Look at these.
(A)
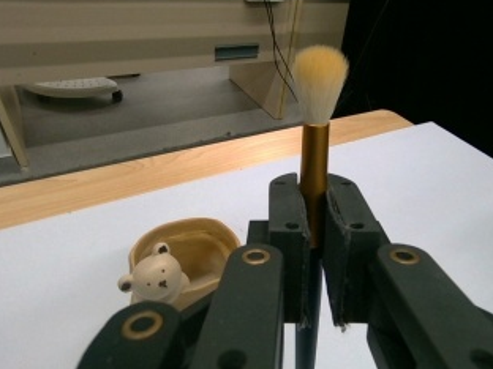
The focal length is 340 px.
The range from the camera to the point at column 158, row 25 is 1.31 m.
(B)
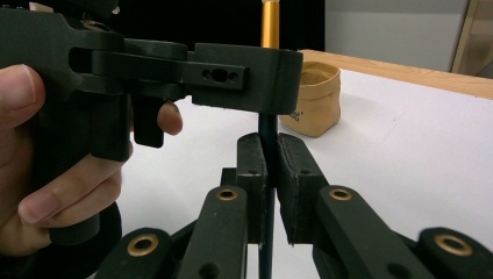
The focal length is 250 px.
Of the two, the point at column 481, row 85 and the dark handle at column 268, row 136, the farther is the point at column 481, row 85.
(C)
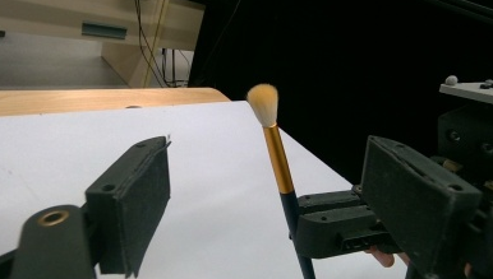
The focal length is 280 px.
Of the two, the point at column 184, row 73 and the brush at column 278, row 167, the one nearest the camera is the brush at column 278, row 167.
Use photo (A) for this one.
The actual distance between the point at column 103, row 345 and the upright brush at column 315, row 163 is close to 0.07 m.
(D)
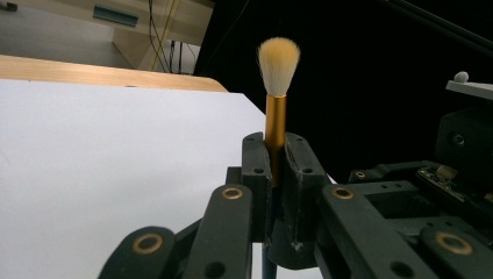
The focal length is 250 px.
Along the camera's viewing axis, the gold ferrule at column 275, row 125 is 0.10 m out.
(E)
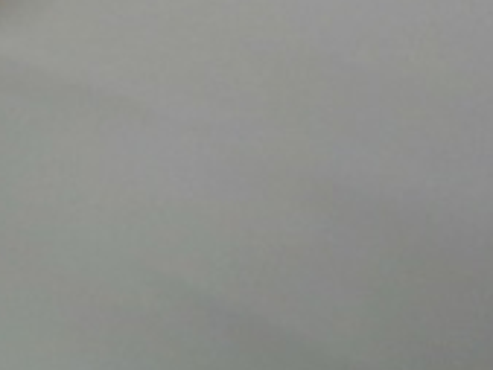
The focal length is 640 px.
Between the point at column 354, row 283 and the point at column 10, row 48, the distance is 0.22 m.
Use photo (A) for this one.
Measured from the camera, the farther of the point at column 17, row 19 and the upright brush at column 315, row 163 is the point at column 17, row 19.
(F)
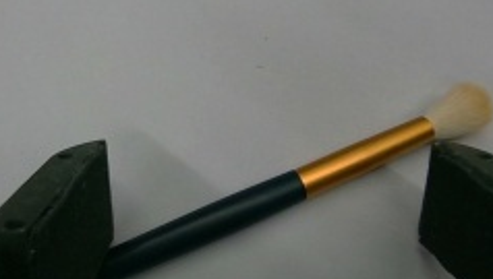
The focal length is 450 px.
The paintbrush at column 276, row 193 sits 0.10 m from the camera.
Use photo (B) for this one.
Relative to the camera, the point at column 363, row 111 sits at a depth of 0.35 m.
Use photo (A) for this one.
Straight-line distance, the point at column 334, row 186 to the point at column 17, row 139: 1.52 m.
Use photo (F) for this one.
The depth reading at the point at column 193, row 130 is 0.11 m.
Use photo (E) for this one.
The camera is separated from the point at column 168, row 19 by 0.34 m.
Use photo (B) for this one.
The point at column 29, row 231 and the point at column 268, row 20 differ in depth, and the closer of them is the point at column 268, row 20.
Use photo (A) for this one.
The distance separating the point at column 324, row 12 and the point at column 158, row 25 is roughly 0.76 m.
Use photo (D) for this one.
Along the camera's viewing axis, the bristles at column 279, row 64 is 0.09 m out.
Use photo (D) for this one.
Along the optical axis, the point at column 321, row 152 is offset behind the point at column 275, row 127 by 1.04 m.
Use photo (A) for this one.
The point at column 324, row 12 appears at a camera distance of 1.56 m.
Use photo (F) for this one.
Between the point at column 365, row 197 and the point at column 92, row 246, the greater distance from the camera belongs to the point at column 365, row 197.
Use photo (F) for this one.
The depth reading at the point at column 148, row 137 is 0.11 m.
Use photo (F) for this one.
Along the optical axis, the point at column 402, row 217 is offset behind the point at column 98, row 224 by 0.02 m.
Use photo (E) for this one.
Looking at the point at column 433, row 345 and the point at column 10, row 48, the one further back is the point at column 10, row 48.
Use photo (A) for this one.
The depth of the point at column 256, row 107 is 1.91 m.
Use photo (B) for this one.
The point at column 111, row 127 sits 0.12 m from the camera.
